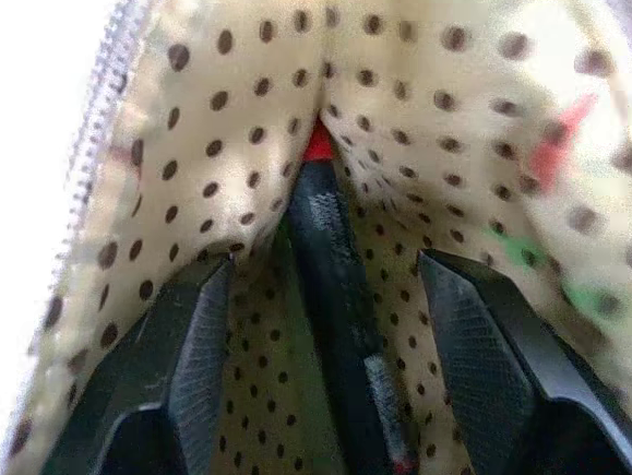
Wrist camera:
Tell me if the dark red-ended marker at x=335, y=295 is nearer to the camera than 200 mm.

Yes.

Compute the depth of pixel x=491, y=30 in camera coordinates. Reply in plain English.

It's roughly 68 mm from the lens.

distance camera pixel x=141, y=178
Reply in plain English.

Estimated at 66 mm.

